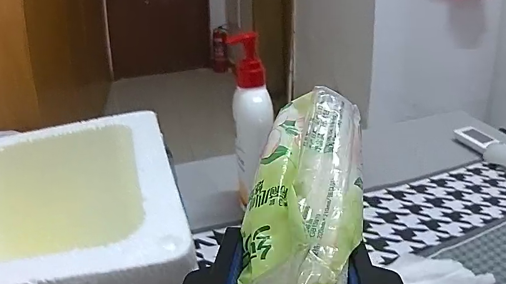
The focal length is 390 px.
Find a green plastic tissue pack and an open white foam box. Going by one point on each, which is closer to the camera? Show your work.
Green plastic tissue pack: pixel (304, 235), depth ~ 9.6 cm
Open white foam box: pixel (32, 204), depth ~ 24.9 cm
Compare the depths: 9.6 < 24.9
Closer to the camera: green plastic tissue pack
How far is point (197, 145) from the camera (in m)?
2.285
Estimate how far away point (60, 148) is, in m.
0.247
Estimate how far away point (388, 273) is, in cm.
9.3
